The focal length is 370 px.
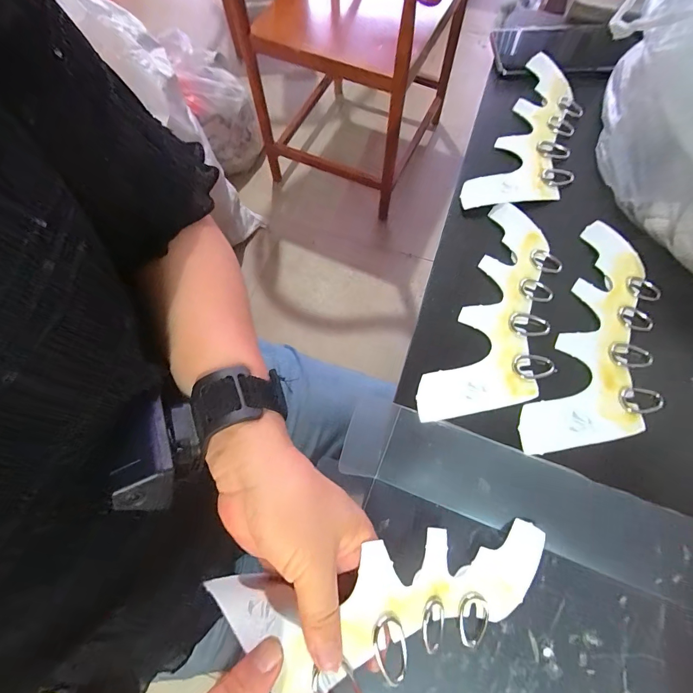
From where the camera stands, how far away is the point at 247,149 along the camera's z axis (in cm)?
123.7

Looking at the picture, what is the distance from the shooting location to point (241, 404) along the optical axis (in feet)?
0.66

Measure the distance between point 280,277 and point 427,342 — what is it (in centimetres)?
93.6

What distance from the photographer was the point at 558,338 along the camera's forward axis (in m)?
0.30

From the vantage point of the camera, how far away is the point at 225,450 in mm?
201

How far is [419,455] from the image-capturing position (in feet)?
0.90

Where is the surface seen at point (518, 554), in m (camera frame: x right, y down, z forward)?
(0.114, 0.138, 0.245)

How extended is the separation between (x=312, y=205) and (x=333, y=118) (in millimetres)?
331

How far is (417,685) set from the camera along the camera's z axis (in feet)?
0.74

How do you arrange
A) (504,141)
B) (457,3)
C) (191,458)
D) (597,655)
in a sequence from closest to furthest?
(191,458) < (597,655) < (504,141) < (457,3)

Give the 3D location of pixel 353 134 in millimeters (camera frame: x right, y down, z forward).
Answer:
(28, -813, 1416)

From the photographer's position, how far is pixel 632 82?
14.04 inches

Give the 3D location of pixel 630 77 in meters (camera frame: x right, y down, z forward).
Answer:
(0.278, -0.263, 0.361)

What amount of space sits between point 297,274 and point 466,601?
104.8 centimetres

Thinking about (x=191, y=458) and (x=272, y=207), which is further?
(x=272, y=207)

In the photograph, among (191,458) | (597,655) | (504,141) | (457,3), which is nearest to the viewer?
(191,458)

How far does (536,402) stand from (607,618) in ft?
0.46

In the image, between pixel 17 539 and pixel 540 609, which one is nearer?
pixel 17 539

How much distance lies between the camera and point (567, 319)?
0.31 metres

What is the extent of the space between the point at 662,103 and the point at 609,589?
0.39m

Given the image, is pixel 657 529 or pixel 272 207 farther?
pixel 272 207

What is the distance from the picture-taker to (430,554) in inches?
9.41

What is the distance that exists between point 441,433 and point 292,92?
66.16 inches
